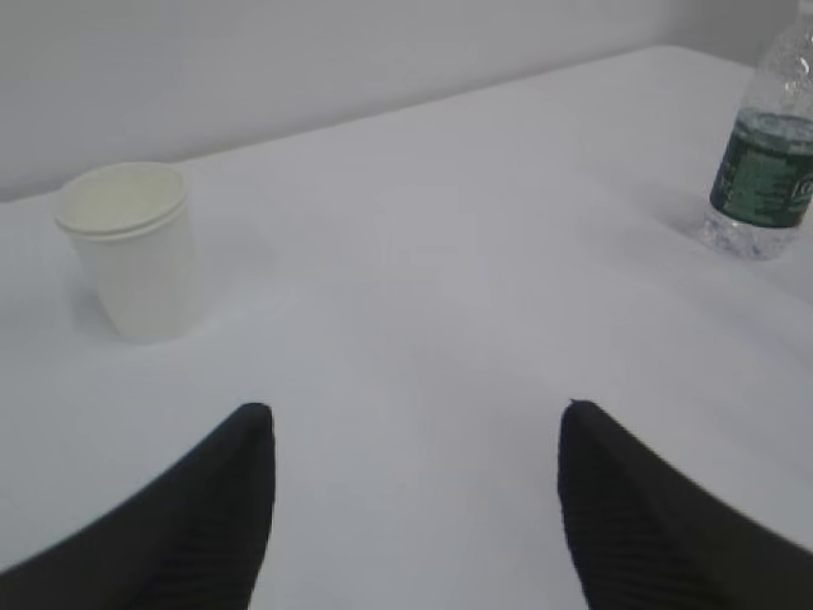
What is the longest dimension of the cup? No need to be exact. Reply in plain English. 10 cm, roughly.
How far does the dark green label at (764, 184) sit from the cup at (131, 196)? No need to be exact. Reply in plain English. Around 39 cm.
